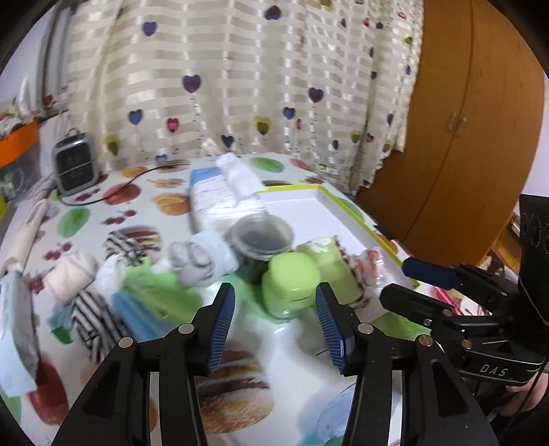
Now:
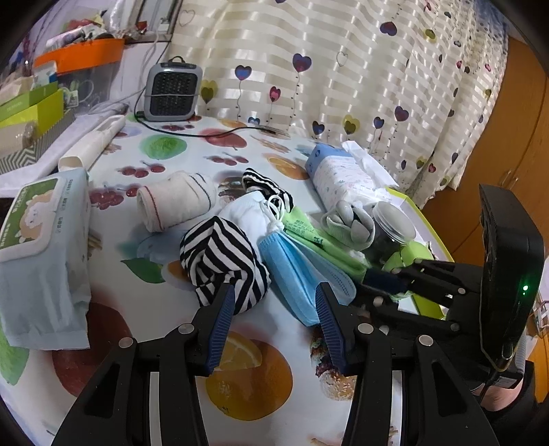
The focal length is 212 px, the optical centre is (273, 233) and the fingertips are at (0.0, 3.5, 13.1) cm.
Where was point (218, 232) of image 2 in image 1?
[79, 303]
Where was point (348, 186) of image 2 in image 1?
[203, 214]
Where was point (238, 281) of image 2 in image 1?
[96, 337]
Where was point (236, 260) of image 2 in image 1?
[91, 322]
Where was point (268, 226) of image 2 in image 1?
[118, 285]
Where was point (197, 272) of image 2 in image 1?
[80, 333]
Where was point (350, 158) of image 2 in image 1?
[218, 176]
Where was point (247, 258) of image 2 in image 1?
[96, 319]
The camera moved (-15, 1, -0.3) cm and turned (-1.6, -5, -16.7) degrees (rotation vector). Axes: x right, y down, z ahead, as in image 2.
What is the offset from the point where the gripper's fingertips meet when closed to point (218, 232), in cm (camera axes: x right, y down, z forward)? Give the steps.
Same point in image 1: (79, 303)
Lens distortion: too large to triangulate
Depth by eye ≈ 15.4 cm
Right of the camera ≈ -4.2 cm
Down from the camera ≈ -0.1 cm
Offset = (right, down, depth) − fingertips = (-4.2, -0.1, 15.4) − (0.0, 3.5, 13.1) = (-4.2, -3.6, 2.3) cm
Between the fingers? no
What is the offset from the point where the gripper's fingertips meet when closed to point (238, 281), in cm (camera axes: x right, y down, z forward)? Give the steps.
Same point in image 1: (96, 337)
Lens distortion: too large to triangulate
Depth by eye ≈ 14.5 cm
Right of the camera ≈ -2.5 cm
Down from the camera ≈ 3.4 cm
Offset = (right, down, depth) − fingertips = (-2.5, 3.4, 14.5) − (0.0, 3.5, 13.1) = (-2.5, -0.1, 1.4) cm
Between the fingers? maybe
